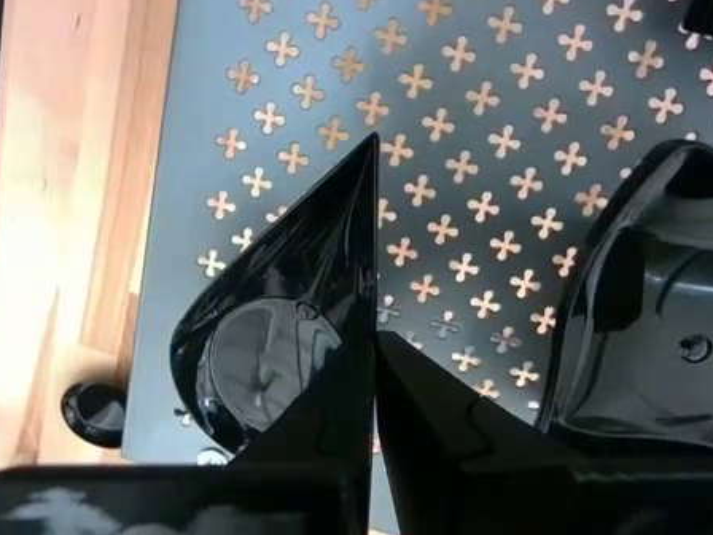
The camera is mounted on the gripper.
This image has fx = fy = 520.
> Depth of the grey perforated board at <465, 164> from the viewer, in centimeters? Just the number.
12.3
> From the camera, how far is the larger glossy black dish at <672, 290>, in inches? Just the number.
4.9
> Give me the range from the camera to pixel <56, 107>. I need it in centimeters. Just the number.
27.7
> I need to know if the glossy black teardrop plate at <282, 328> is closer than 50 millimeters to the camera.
No.
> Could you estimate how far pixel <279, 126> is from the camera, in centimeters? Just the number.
12.4
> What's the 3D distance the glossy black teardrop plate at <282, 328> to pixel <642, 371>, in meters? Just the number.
0.090
